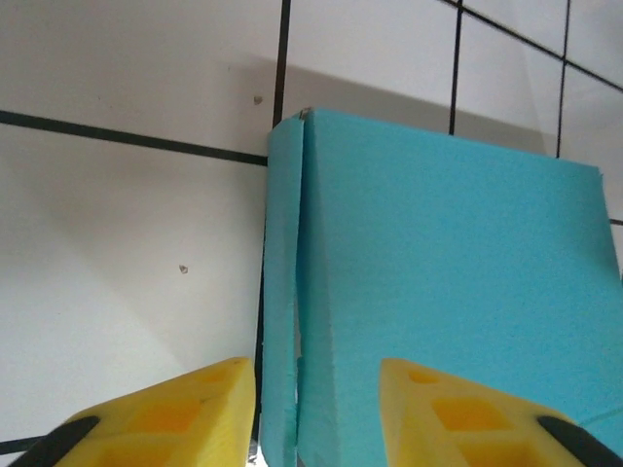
(1) In gripper-forward terms, how far away is the teal box near [448, 282] from the tips in meters?
Solution: about 0.056 m
(2) What left-right shift would put the TCP in line with the teal box near [448, 282] in meters?
Solution: right by 0.051 m
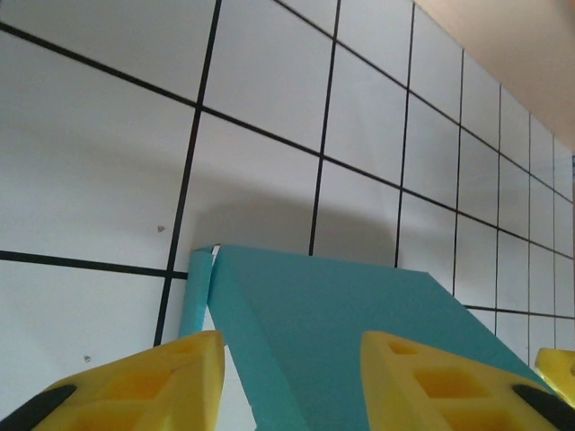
(3) In gripper-forward terms, how far away is the paper box near [359, 324] from the tips in meters?
Solution: about 0.070 m
(4) What left-right shift would put the TCP in line with the paper box near [359, 324] in meters?
Solution: right by 0.036 m
